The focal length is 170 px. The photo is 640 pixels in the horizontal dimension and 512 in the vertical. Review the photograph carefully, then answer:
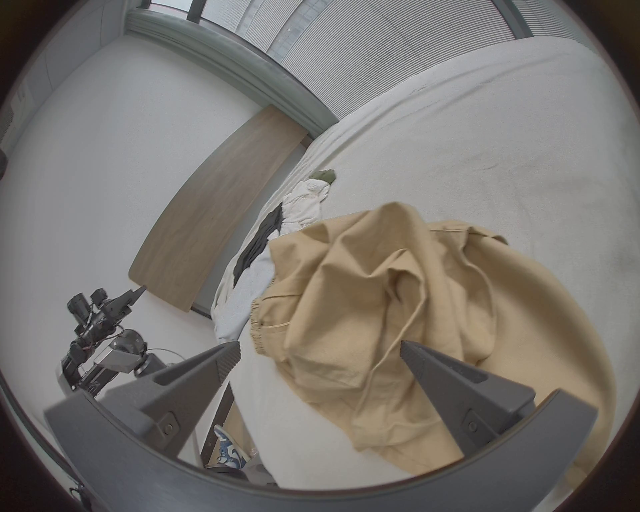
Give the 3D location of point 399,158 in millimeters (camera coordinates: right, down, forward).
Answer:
(150, -184, 279)

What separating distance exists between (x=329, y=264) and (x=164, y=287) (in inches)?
39.61

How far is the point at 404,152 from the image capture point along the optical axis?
278mm

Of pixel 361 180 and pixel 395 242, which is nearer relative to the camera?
pixel 395 242

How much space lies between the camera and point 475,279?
0.302 feet

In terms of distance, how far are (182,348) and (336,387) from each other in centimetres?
114.0

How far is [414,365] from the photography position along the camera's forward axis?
7.3 centimetres

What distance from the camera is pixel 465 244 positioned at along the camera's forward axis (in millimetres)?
102

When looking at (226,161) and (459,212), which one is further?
(226,161)

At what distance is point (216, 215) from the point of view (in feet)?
2.83

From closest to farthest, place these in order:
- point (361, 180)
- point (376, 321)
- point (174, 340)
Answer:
point (376, 321) → point (361, 180) → point (174, 340)

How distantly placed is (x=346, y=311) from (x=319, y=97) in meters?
1.49

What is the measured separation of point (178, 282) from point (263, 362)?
31.46 inches

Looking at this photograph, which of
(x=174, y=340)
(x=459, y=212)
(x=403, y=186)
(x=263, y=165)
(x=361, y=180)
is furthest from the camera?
(x=263, y=165)

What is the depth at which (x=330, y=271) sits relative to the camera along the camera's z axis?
0.12 meters

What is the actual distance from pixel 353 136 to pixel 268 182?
0.69m

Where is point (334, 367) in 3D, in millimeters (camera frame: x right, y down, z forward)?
(10, 76, 106)

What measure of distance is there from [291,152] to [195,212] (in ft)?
2.52

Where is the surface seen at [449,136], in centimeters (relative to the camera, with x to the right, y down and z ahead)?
(21.2, -19.5, 20.3)

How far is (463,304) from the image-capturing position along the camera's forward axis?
0.291 ft

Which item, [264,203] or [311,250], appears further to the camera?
[264,203]

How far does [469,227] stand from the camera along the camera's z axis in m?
0.10

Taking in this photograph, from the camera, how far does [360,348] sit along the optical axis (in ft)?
0.36
